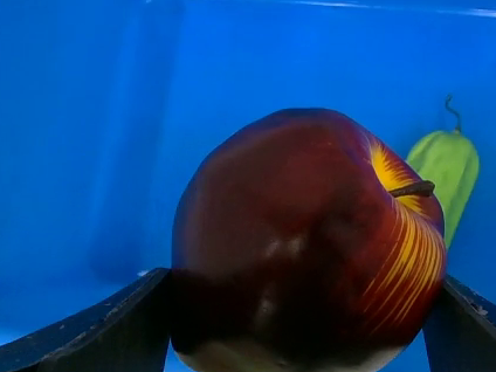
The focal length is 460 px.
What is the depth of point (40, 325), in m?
0.247
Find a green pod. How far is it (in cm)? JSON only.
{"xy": [447, 171], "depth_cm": 27.9}
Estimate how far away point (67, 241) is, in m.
0.324
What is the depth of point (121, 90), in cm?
34.6
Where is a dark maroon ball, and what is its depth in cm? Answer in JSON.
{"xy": [304, 247], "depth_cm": 9.6}
